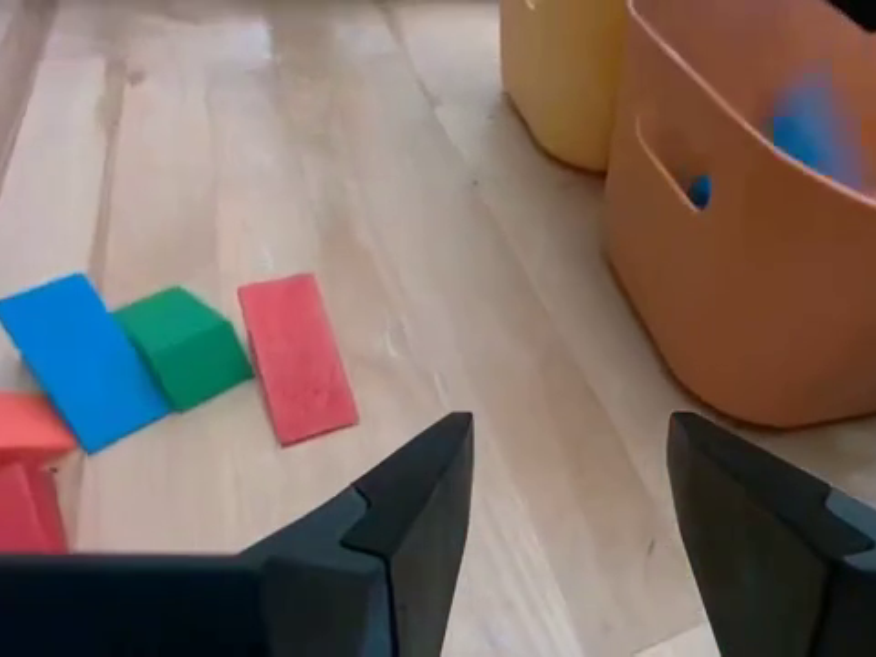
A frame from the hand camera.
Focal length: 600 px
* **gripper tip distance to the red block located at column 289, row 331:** 154 millimeters.
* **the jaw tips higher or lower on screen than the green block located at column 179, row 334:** Lower.
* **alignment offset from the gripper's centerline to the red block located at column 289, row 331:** Left 98 millimeters, then down 24 millimeters.
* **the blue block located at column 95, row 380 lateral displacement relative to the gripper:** Left 159 millimeters.
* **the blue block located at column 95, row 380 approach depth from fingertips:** 92 millimeters.
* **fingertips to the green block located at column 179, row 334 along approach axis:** 102 millimeters.
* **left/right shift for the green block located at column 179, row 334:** Left 132 millimeters.
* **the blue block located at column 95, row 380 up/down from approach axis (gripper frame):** Down 33 millimeters.
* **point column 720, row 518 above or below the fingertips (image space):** Below.
